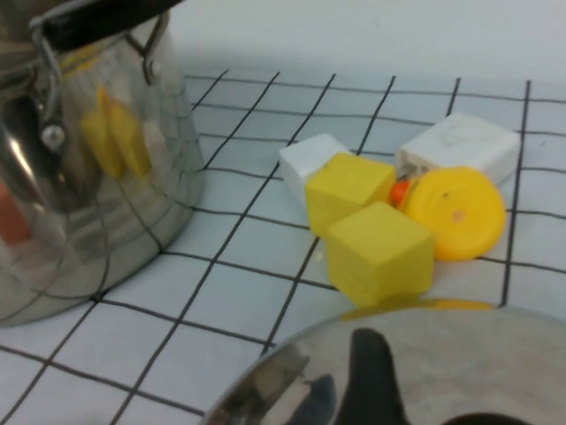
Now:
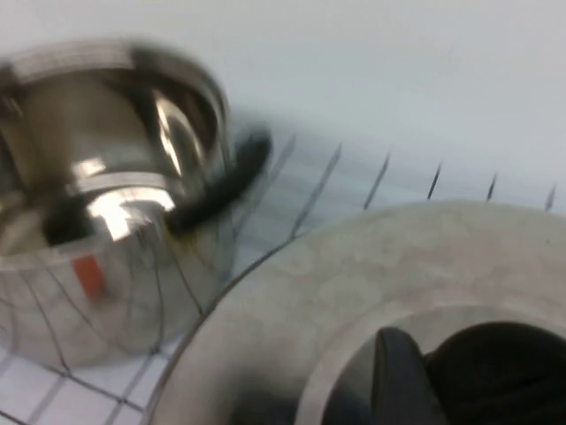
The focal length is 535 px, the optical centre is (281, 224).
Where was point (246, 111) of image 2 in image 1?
[215, 34]
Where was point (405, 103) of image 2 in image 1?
out of view
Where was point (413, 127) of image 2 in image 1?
[418, 17]
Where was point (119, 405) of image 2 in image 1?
[44, 367]
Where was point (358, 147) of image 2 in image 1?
[353, 59]
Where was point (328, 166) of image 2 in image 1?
[319, 87]
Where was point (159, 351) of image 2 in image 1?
[104, 299]
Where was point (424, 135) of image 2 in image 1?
[432, 25]
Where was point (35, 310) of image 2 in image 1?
out of view
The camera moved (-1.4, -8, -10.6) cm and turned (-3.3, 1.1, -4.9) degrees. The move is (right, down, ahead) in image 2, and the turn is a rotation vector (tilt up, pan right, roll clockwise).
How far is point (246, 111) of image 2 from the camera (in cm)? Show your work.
Same point in image 1: (215, 34)
Lens distortion: small
Corrected for the turn = (215, 34) rotated by (3.3, -1.1, 4.9) degrees = (221, -7)
Shift in y = -7 - 111 = -118 px
Pixels from centre = -7 - 224 = -231 px
Depth = (focal length · move down - pixels from centre · move ahead) / shift = (535 · (-8) - (-231) · (-10.6)) / (-118) = (-4280 - 2448.6) / (-118) = -6728.6 / (-118) = 57.0 cm
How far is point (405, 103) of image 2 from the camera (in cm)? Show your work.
Same point in image 1: out of view, so can't triangulate
Depth by eye ≈ 49.6 cm
